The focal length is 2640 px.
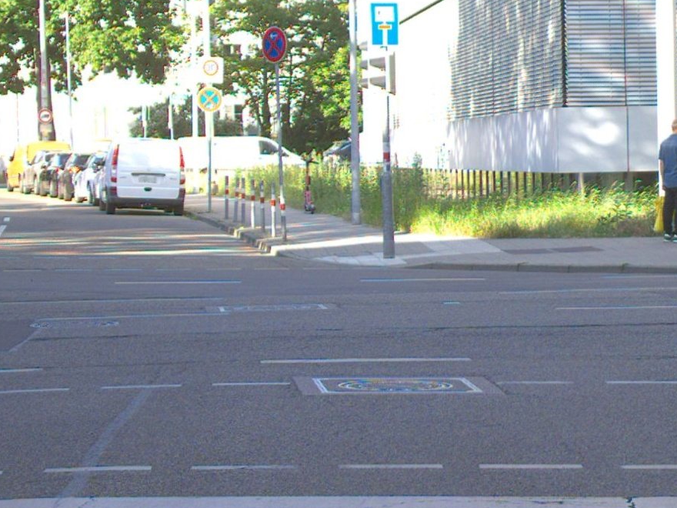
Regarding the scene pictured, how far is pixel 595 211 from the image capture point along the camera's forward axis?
41.0 m

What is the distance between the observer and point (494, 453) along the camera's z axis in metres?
13.3

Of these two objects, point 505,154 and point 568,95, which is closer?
point 568,95

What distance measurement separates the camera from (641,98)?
154 feet

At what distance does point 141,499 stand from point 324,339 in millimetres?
9021

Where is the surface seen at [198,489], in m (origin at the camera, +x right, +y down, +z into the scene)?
(-0.64, 1.06, 12.06)

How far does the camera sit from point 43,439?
46.3ft

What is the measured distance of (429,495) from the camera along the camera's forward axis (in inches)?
467

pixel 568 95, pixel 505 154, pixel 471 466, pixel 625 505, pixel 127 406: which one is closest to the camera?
pixel 625 505

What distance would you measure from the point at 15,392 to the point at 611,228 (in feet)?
79.8

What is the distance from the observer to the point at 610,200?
4145 centimetres

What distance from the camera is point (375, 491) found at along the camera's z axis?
39.6ft

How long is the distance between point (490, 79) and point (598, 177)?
586 inches

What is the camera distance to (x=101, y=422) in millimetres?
14982

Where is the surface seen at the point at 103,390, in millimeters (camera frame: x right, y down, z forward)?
(-1490, 860, 16849)

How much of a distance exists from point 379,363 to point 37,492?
6.70m

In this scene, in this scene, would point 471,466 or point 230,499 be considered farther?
point 471,466

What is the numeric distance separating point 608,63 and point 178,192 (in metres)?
18.5

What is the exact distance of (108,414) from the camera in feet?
49.9

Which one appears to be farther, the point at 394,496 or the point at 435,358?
the point at 435,358

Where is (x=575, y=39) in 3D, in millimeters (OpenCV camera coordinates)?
(4334, -3904, 48110)

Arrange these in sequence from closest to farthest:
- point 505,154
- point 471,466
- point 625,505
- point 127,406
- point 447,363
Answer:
1. point 625,505
2. point 471,466
3. point 127,406
4. point 447,363
5. point 505,154

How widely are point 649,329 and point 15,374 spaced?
233 inches
